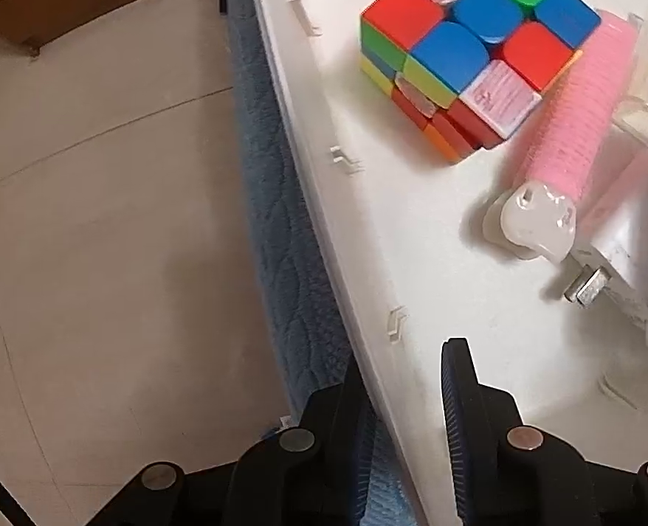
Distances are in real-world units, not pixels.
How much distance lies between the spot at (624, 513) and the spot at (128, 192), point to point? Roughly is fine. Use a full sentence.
distance from the spot at (624, 513) to the spot at (128, 192) is roughly 1156 mm
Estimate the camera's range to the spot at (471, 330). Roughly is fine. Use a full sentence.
Seen from the camera, the spot at (471, 330) lies at a depth of 198 mm.
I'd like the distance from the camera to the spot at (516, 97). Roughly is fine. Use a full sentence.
The range from the camera to the spot at (516, 97) is 130 mm.
